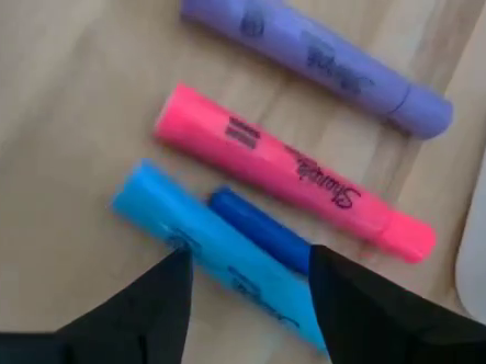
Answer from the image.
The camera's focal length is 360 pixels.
[request] If you reflected this image in a mirror held along its side edge, would the reflection show the thicker light-blue marker at pixel (212, 252) to the left or right of the purple marker at pixel (321, 61)?
[A] left
[B] right
[reply] [B]
[request] Suppose the picture is spun 180°: on which side of the thicker light-blue marker at pixel (212, 252) does the pink marker at pixel (294, 177) land, right or left?
[A] left
[B] right
[reply] [A]
[request] Which of the image's two halves, left or right, should you print if you want the purple marker at pixel (321, 61) out of the print?
[A] left
[B] right
[reply] [A]
